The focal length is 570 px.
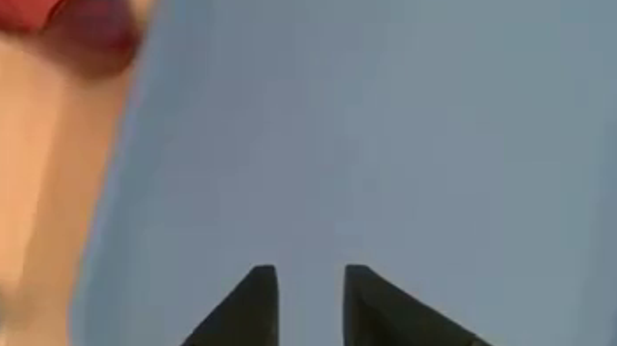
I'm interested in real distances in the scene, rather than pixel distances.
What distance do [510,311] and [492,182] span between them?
0.08 m

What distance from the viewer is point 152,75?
380 millimetres

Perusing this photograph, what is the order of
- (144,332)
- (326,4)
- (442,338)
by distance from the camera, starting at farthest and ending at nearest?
(326,4) > (144,332) > (442,338)

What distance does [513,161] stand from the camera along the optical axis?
0.39 meters

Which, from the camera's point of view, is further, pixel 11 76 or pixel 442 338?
pixel 11 76

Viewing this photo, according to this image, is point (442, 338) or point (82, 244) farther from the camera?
point (82, 244)

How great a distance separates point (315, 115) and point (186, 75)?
91 mm

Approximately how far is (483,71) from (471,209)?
92 millimetres

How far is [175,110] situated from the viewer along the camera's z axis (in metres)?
0.38

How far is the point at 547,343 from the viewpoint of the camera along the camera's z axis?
0.37 meters

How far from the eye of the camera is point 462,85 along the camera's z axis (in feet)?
1.28

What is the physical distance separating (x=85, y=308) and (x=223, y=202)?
0.364ft

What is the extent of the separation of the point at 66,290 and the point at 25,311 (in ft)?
0.10

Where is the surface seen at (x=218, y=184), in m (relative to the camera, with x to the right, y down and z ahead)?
(-0.060, 0.008, 0.372)

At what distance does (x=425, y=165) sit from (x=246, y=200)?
117 mm

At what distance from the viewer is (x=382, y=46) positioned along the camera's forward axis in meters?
0.39

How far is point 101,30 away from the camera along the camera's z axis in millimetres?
321

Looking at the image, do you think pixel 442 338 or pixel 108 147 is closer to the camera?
pixel 442 338

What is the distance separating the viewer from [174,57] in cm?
38.4

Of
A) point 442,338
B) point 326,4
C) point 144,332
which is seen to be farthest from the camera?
point 326,4

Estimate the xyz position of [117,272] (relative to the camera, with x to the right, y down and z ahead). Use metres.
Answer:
(-0.124, 0.065, 0.359)

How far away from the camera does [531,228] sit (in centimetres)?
37.8

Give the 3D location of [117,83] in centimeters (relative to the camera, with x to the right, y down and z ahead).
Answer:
(-13.1, -6.1, 38.3)
